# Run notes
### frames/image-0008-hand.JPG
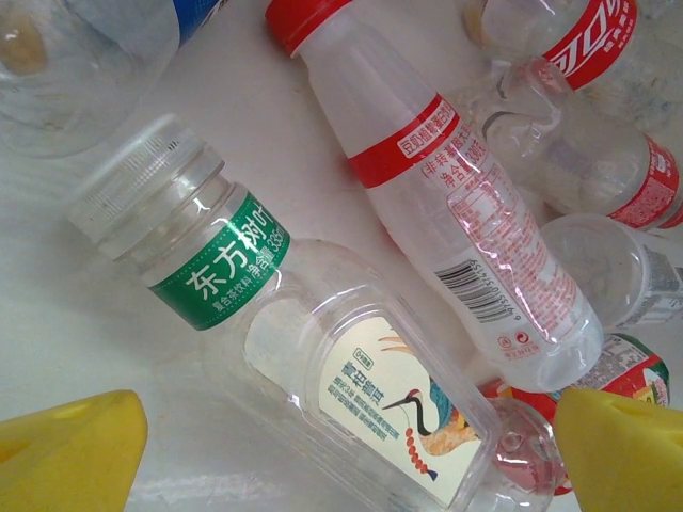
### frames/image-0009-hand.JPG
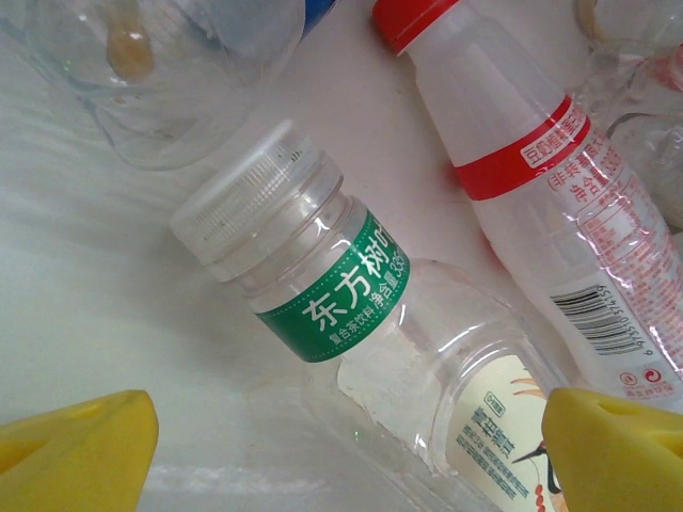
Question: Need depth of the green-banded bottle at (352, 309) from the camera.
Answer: about 10 cm

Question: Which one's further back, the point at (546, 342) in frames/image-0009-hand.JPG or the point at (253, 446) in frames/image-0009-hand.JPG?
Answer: the point at (546, 342) in frames/image-0009-hand.JPG

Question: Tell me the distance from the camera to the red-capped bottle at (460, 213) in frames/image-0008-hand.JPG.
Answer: about 16 cm

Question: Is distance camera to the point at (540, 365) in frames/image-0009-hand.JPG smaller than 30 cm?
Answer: yes

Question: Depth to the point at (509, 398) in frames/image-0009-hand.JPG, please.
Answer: about 11 cm

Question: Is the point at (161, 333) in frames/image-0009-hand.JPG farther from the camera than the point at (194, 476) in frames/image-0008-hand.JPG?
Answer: no

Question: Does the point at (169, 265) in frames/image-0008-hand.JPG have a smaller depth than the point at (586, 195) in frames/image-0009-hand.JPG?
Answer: yes

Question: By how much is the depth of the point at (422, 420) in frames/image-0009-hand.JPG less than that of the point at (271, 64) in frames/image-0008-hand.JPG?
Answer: 7 cm

